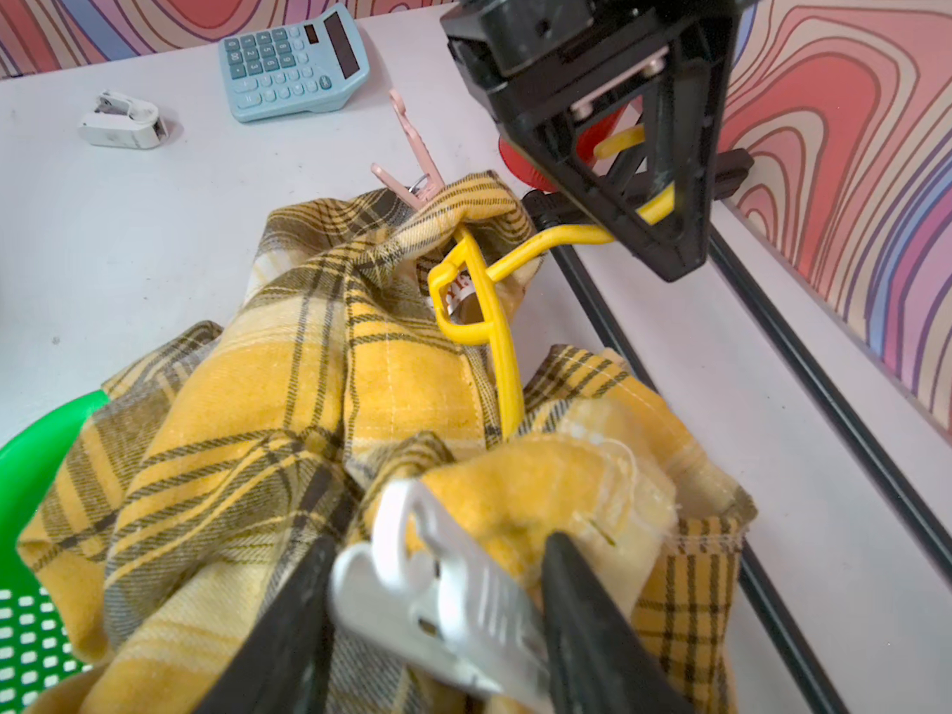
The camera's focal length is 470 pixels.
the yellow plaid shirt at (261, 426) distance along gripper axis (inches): 2.2
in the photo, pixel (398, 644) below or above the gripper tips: below
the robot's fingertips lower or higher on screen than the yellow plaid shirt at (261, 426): lower
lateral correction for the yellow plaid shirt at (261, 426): left
